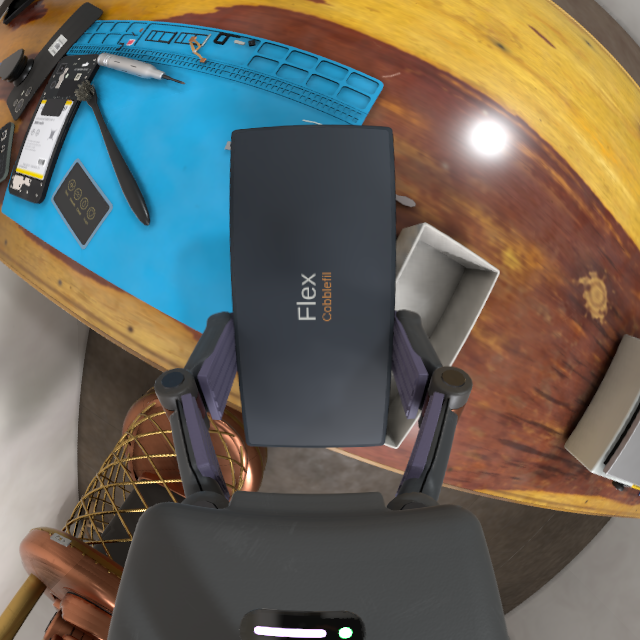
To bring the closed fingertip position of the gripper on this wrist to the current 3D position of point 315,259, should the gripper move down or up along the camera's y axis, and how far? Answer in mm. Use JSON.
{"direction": "up", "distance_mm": 36}

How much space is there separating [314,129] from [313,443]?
0.144m

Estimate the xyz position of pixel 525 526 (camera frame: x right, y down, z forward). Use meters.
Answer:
(1.248, 1.254, 1.282)

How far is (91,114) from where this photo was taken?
18.9 cm

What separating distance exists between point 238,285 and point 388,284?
0.063 m

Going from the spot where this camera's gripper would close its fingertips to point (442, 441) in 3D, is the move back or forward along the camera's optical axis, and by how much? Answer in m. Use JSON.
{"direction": "back", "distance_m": 0.054}

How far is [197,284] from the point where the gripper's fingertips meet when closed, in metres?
0.134

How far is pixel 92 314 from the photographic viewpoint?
233 millimetres

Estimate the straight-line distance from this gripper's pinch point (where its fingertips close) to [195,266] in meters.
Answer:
0.138

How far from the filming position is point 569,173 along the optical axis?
203mm

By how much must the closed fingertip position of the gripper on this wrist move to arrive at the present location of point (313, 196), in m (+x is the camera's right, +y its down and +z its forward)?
(0.000, -0.061, -0.017)

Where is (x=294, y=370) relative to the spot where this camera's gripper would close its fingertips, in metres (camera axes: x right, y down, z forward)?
(-0.008, 0.011, -0.001)

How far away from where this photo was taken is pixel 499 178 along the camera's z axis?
208mm

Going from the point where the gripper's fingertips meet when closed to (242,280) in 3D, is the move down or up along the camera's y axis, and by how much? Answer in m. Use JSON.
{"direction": "up", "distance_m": 0.028}

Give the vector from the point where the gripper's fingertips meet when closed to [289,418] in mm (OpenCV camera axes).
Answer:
(-12, 36, 4)

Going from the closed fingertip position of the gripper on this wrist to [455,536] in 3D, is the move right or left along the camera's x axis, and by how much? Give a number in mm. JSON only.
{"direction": "right", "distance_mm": 27}

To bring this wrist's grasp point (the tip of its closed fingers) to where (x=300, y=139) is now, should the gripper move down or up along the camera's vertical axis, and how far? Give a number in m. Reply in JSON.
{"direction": "up", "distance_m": 0.086}

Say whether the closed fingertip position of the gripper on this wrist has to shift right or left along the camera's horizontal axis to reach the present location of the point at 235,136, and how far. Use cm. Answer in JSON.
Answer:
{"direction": "left", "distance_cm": 3.4}

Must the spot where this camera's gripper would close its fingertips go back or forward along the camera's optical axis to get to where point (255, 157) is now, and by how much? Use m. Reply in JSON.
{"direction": "back", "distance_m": 0.020}

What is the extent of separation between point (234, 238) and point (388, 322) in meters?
0.074
